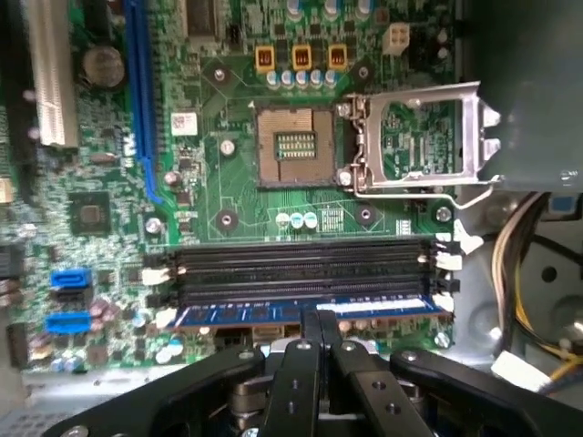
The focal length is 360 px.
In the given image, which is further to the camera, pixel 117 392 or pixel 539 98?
pixel 117 392

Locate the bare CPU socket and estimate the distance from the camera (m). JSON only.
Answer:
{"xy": [292, 146], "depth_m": 0.191}

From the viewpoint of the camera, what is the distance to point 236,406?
101mm

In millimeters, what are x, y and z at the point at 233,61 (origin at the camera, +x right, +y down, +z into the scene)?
(-30, -84, 185)

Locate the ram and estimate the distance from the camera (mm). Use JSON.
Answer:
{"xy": [238, 315], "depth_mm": 184}

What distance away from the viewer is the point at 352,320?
17.9 cm

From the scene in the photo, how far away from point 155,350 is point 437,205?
17.7 centimetres

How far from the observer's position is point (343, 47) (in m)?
0.181

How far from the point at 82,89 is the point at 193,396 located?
0.167 meters

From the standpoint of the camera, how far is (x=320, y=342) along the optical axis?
0.128 metres

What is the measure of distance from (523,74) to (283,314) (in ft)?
0.506

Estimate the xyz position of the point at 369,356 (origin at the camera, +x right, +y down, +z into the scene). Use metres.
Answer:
(0.024, 0.042, 0.112)

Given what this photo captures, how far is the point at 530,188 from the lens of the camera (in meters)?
0.152

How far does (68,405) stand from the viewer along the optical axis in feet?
0.657

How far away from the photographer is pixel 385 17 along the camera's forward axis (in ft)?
0.607

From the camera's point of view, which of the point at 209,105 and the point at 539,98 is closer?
the point at 539,98

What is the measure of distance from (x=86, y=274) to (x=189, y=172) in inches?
3.03

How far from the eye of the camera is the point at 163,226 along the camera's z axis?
0.632ft
